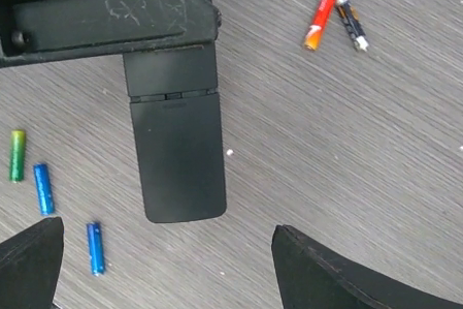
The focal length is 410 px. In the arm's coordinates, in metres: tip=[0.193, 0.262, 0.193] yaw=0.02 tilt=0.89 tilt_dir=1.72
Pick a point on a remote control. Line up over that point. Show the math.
Remote control: pixel (177, 155)
Where the gripper would land: (179, 221)
Offset right in the picture: about 0.001 m
Offset up in the picture: about 0.029 m
Picture right, in the arm's axes = (cos(yaw), sin(yaw)) = (cos(0.02), sin(0.02)) = (1.000, 0.020)
Picture up, in the arm's axes = (-sin(yaw), cos(yaw)) = (-0.020, 1.000)
Move = offset right * picture right + offset up * picture up = 0.001 * (1.000, 0.020) + 0.029 * (-0.020, 1.000) = (0.000, 0.029) m
Goal = tip + move = (0.193, 0.262) + (0.000, 0.029) = (0.193, 0.291) m
Length of the move = sqrt(0.000^2 + 0.029^2) = 0.029 m
Lined up already (within 0.02 m)? 0.029 >= 0.02, so no
